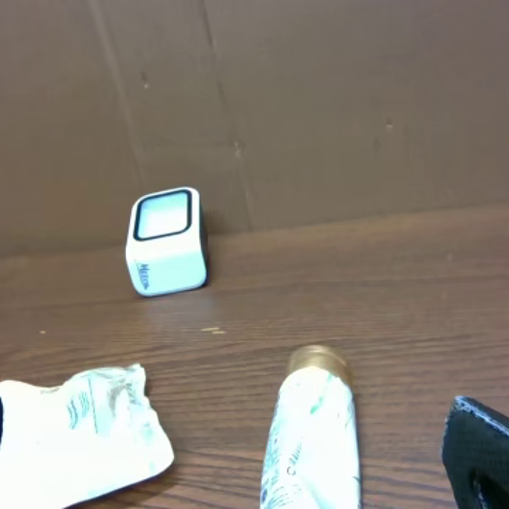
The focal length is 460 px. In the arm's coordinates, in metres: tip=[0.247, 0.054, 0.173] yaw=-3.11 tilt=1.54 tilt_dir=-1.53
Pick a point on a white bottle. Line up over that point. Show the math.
White bottle: pixel (310, 478)
Going straight down, the gripper lands: below the image
Error right in the image ≈ 0.015 m
Error up in the image ≈ 0.093 m
Image right, in the arm's axes = (cos(yaw), sin(yaw)) = (cos(-3.11), sin(-3.11)) = (-1.000, -0.032)
Image up, in the arm's axes = (-sin(yaw), cos(yaw)) = (0.032, -1.000)
Move = error right × image right + error up × image up = 0.015 × (-1.000, -0.032) + 0.093 × (0.032, -1.000) = (-0.012, -0.093) m
New position = tip + move = (0.247, 0.054) + (-0.012, -0.093) = (0.235, -0.039) m
Length of the move = √((-0.012)² + (-0.093)²) = 0.094 m
Already lined up (within 0.02 m)? 0.094 ≥ 0.02, so no
